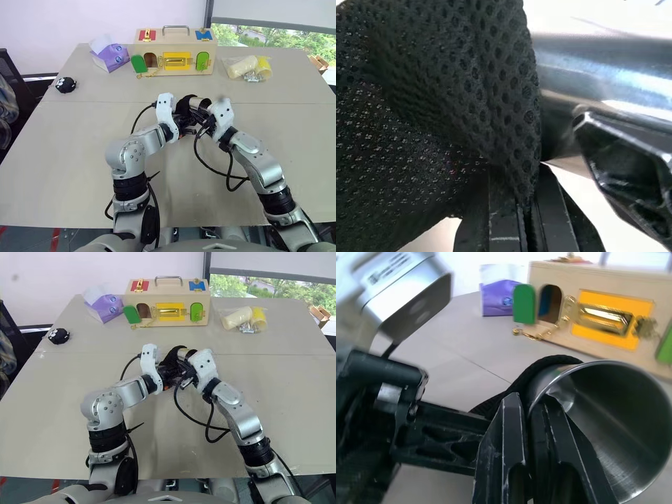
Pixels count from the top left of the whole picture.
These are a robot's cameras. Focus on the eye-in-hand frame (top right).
Question: I want to know how far the black drawstring pouch seen at [385, 152] is from the camera. Answer in cm. Answer in JSON.
Answer: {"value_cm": 9.8}

Question: distance from camera to the surface at [555, 130] (cm)? Answer in JSON.
Answer: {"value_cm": 7.6}

Question: Which is farther away in this picture, the surface at [403, 176] or the surface at [585, 236]? Answer in JSON.
Answer: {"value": "surface at [403, 176]"}

Question: depth of the surface at [337, 151]
Answer in cm. Answer in JSON.
Answer: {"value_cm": 9.5}

Question: Is it the surface at [507, 142] or the surface at [362, 117] that's closer to the camera? Answer in JSON.
Answer: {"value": "surface at [507, 142]"}

